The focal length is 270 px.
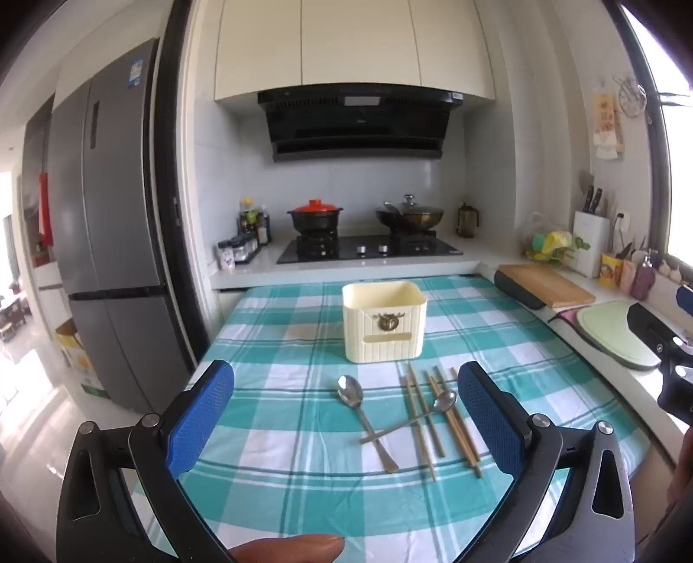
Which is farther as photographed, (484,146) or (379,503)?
(484,146)

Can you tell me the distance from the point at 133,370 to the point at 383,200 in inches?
63.91

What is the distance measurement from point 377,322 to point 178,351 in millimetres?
913

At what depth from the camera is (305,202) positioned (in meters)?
1.39

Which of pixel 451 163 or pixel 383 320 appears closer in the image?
pixel 383 320

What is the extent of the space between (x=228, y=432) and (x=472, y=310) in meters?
0.68

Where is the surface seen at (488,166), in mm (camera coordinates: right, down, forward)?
(717, -599, 1091)

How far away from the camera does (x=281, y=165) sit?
4.282ft

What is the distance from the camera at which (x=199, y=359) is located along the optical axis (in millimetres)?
959

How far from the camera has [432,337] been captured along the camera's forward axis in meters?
0.60

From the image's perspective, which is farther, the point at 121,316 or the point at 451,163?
the point at 451,163

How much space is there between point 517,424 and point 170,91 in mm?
1085

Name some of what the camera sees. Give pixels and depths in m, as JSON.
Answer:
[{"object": "checked worktop", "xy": [269, 468], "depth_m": 0.301}, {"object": "cream holder", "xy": [383, 321], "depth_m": 0.489}]

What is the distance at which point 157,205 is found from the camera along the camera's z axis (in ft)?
2.38

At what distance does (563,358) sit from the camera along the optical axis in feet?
1.45

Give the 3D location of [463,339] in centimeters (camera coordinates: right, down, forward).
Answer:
(28.0, 12.3, 57.6)

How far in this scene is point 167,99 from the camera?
586 millimetres

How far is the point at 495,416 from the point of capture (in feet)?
0.25
